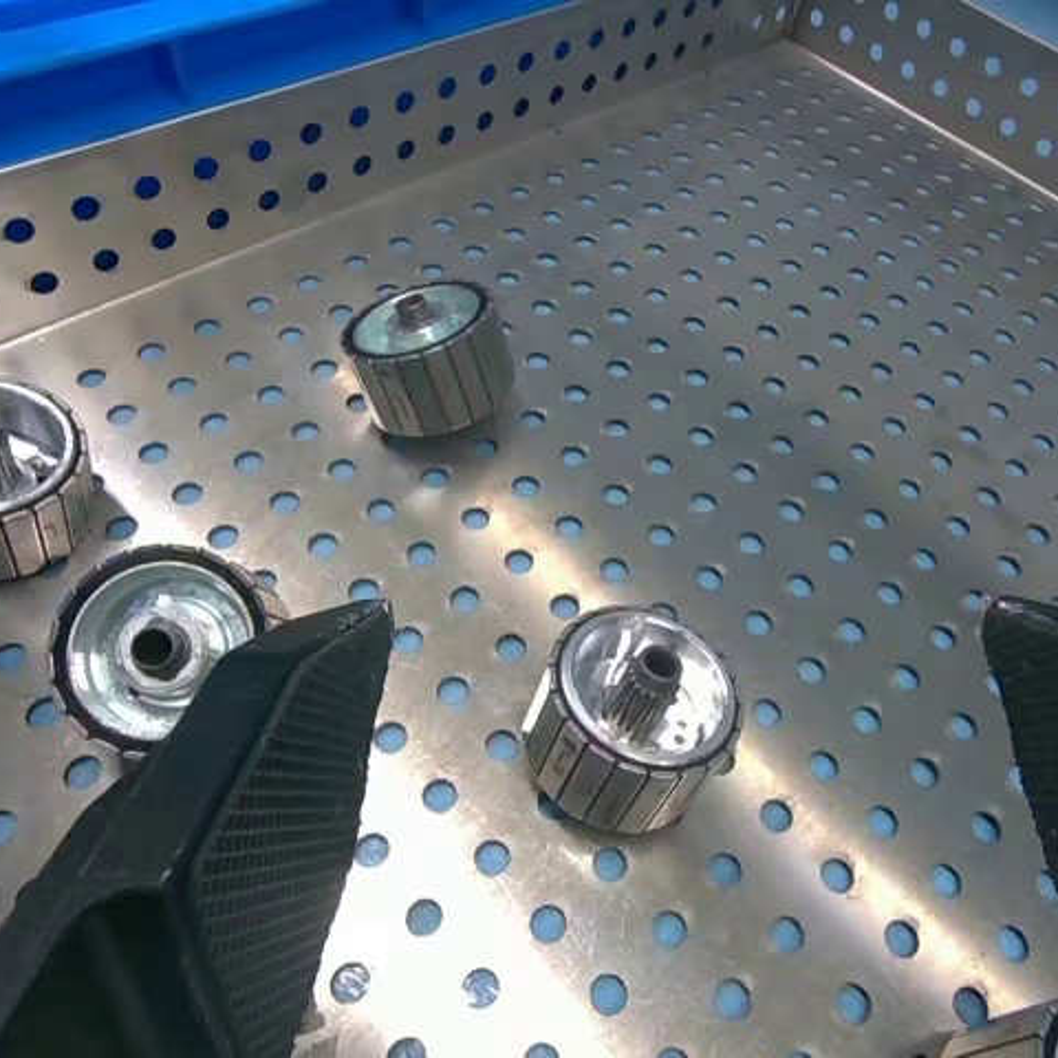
the metal roller seen at (430, 358) breadth: 37 mm.
